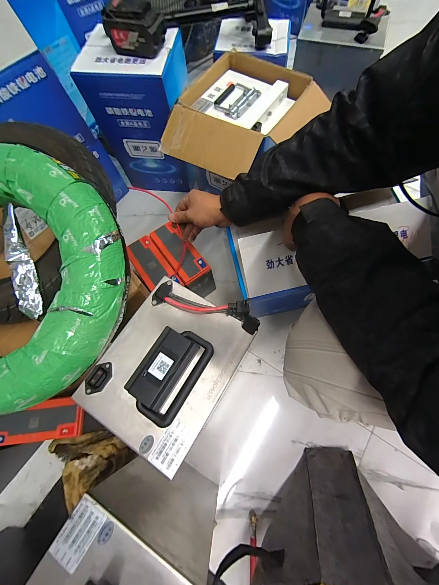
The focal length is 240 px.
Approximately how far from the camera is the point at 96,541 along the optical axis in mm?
308

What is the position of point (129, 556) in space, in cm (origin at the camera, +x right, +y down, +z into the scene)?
(-10.5, 31.2, 30.0)

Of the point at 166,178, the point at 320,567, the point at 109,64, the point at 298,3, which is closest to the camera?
the point at 320,567

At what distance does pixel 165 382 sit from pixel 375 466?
22.81 inches

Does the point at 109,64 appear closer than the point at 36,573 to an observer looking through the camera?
No

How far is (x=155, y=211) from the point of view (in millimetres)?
862

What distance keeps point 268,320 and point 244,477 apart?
1.270ft

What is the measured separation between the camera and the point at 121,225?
33.36 inches

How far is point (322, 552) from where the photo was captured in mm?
407

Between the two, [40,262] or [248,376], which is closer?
[40,262]

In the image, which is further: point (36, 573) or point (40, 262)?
point (40, 262)

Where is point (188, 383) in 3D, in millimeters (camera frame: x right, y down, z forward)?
(-41, 128, 348)

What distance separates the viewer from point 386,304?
230 millimetres

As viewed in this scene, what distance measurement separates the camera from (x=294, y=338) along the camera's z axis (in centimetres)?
34.3

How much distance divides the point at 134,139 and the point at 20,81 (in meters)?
0.25

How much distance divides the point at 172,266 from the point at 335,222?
405mm

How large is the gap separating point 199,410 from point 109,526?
16.6 centimetres

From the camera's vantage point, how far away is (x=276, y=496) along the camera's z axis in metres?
0.57

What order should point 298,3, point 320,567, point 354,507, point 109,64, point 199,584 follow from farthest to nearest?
point 298,3
point 109,64
point 354,507
point 320,567
point 199,584

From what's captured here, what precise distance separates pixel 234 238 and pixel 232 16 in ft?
1.88

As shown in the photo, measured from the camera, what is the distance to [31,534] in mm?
560

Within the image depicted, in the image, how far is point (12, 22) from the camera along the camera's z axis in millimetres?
457

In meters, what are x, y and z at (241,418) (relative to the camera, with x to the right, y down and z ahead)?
(0.061, 0.326, 0.634)
